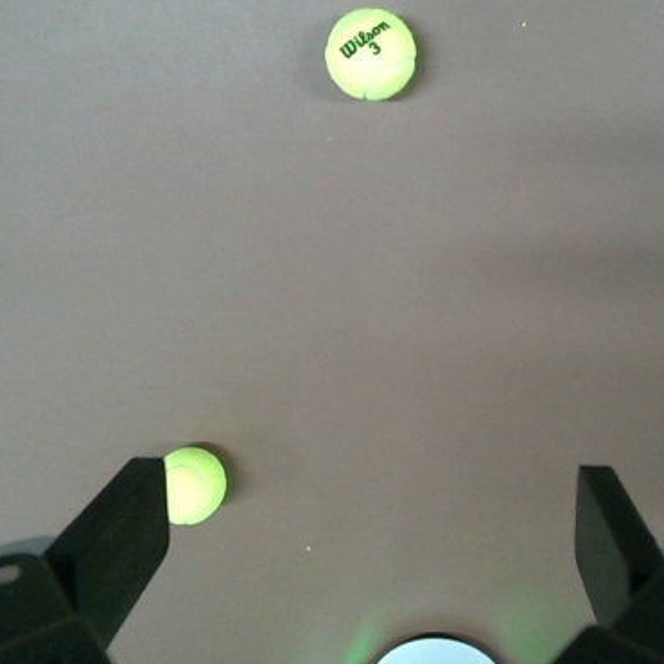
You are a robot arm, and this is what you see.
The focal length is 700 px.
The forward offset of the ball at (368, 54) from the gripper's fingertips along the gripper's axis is 35.7 cm.
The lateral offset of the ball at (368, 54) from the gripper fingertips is 2.5 cm to the left.
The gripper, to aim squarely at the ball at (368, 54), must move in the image up.
